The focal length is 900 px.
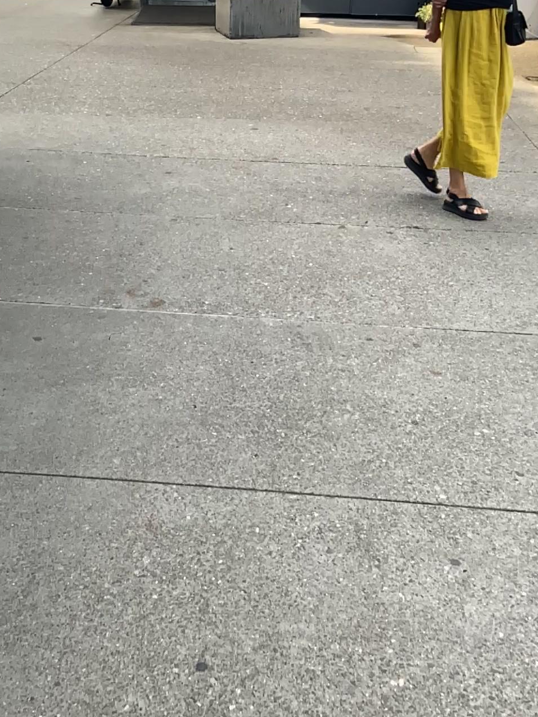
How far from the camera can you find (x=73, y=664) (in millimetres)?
1818

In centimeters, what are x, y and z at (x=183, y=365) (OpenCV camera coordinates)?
(-29, 2, 302)

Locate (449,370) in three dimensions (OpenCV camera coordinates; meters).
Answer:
(0.61, 0.04, 3.06)

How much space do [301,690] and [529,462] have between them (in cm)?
109

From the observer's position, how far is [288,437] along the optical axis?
2640mm

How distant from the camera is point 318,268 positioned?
3.87 meters

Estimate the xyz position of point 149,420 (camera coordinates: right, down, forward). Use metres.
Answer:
(-0.36, 0.19, 2.69)

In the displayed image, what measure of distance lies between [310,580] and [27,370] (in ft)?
4.37

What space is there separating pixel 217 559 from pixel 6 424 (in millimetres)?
872

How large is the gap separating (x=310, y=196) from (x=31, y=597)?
124 inches

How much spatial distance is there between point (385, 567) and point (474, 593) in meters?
0.21

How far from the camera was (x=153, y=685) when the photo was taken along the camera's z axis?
1.78 metres

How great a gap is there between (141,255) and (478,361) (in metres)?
1.57

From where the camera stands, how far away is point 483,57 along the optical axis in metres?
4.17

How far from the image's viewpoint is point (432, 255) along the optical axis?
4.05 m

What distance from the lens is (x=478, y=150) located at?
432 centimetres

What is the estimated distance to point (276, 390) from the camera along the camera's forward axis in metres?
2.89

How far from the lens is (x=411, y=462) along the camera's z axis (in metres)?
2.55
